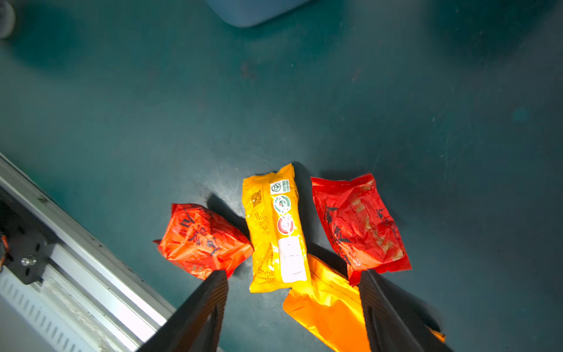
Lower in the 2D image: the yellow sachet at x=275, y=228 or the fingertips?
the fingertips
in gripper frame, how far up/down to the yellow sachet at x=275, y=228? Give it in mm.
down: 29 mm
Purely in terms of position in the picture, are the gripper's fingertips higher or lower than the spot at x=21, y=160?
lower
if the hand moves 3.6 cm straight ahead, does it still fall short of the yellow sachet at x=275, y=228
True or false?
true
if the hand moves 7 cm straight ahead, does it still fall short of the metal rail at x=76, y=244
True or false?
true
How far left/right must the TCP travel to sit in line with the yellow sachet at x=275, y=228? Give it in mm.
left: 12 mm
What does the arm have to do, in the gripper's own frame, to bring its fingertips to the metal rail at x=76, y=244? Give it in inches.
left: 10.4 in, then down: 3.8 in, then forward: 4.7 in
